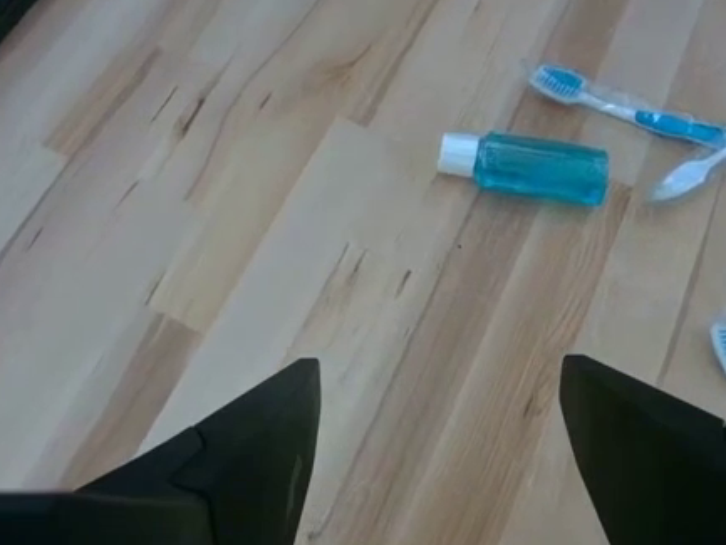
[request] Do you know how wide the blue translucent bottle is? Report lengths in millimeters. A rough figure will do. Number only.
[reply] 31
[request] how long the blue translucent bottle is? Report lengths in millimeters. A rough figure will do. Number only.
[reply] 89
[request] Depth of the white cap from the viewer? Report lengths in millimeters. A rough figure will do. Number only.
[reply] 296
